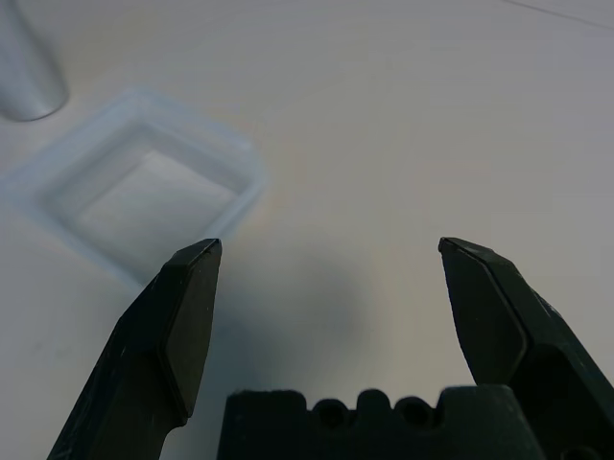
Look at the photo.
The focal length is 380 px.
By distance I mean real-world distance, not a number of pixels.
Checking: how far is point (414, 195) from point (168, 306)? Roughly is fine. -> ~21 centimeters
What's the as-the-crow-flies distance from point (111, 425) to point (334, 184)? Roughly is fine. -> ~22 centimeters
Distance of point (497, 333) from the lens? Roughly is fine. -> ~9 centimeters
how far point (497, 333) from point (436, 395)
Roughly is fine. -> ~12 centimeters
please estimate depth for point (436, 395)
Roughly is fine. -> ~19 centimeters
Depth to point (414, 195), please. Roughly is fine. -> ~26 centimeters
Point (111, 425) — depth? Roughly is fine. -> ~7 centimeters
